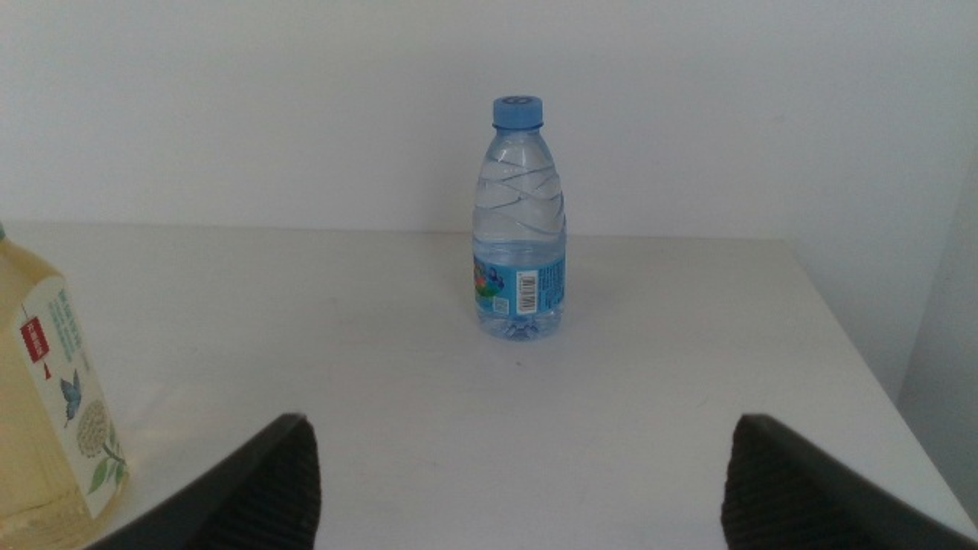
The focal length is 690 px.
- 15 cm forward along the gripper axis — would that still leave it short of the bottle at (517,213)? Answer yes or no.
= Yes.
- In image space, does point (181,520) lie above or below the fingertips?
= Below.
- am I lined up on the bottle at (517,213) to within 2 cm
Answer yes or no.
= No.
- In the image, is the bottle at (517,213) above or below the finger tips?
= Above.
